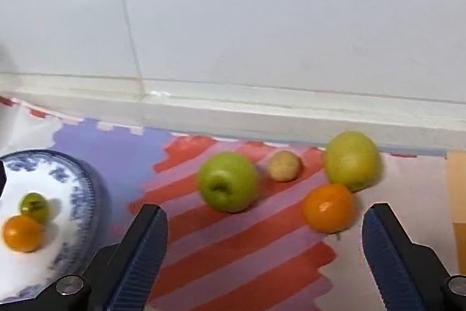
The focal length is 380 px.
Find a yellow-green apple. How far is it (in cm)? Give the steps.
Location: (351, 159)
Edges: (338, 134), (365, 188)
Apparent span = sqrt((365 - 338)^2 + (188 - 134)^2) = 60 px
Actual span ≈ 5.0 cm
Depth = focal length * actual span / apparent span = 380 * 5.0 / 60 = 31.7 cm
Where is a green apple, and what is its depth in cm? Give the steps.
Location: (227, 181)
Edges: (209, 158), (250, 206)
Apparent span = sqrt((250 - 209)^2 + (206 - 158)^2) = 63 px
Actual span ≈ 5.0 cm
Depth = focal length * actual span / apparent span = 380 * 5.0 / 63 = 30.2 cm
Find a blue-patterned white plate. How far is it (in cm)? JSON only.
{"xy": [78, 183], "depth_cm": 32.4}
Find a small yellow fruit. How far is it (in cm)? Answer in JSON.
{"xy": [283, 165], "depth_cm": 32.6}
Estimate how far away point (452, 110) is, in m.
0.32
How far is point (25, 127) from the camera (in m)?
0.40
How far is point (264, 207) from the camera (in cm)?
31.1
